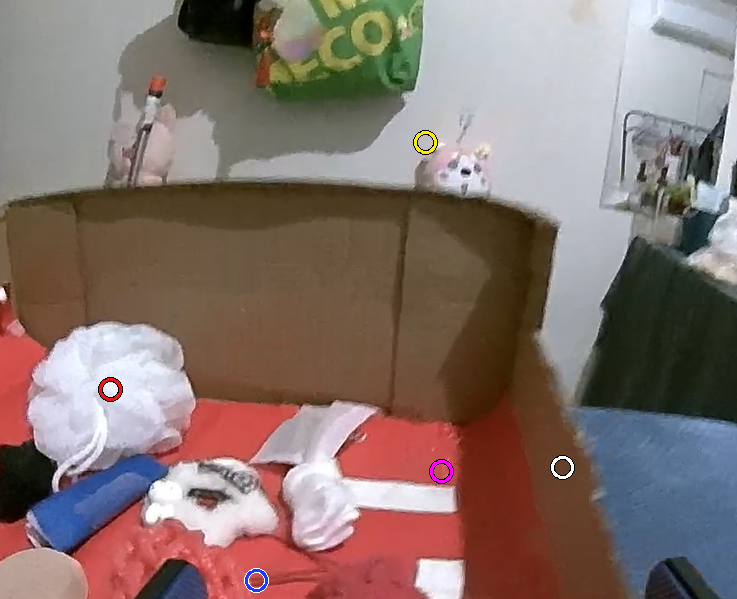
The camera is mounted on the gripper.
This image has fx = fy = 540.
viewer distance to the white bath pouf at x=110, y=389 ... 24.1 cm.
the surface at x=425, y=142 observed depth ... 114.7 cm.
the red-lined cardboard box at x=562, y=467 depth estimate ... 17.7 cm.
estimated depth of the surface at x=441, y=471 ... 27.2 cm.
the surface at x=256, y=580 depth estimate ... 19.0 cm.
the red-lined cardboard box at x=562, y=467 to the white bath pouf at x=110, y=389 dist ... 21.0 cm.
